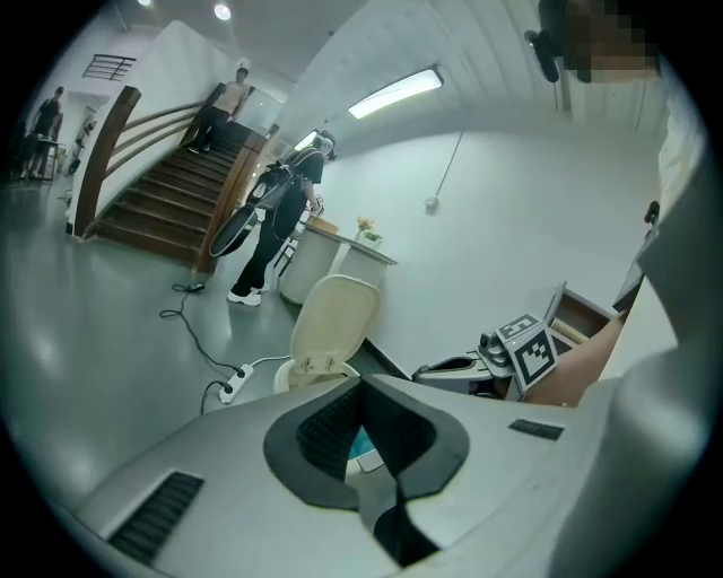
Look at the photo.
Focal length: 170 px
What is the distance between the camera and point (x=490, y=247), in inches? 37.2 inches
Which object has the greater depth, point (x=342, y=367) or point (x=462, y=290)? Point (x=462, y=290)
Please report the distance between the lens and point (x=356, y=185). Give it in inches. 87.7 inches
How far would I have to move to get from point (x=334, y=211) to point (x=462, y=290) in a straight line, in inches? 85.1 inches
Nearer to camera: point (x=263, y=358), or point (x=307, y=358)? Point (x=307, y=358)
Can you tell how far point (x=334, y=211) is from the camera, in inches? 97.2 inches
